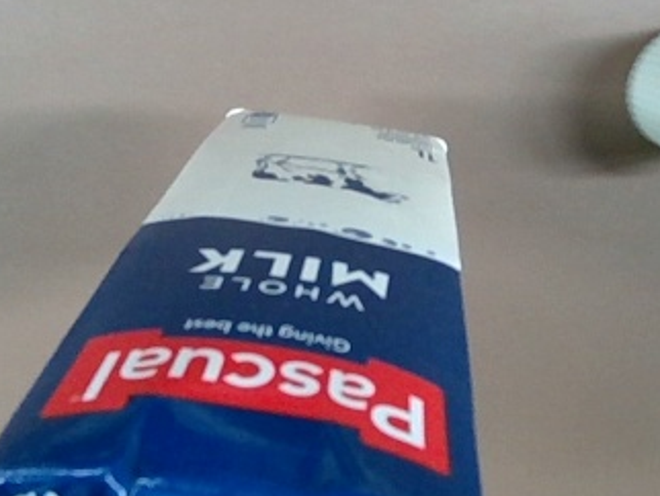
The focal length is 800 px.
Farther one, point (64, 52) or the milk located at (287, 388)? That would be point (64, 52).
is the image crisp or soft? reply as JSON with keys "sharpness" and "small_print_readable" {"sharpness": "soft", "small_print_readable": false}
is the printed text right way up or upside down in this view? The text is upside down in this view.
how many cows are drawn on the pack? just one
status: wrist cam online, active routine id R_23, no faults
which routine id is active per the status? The active routine id is R_23.
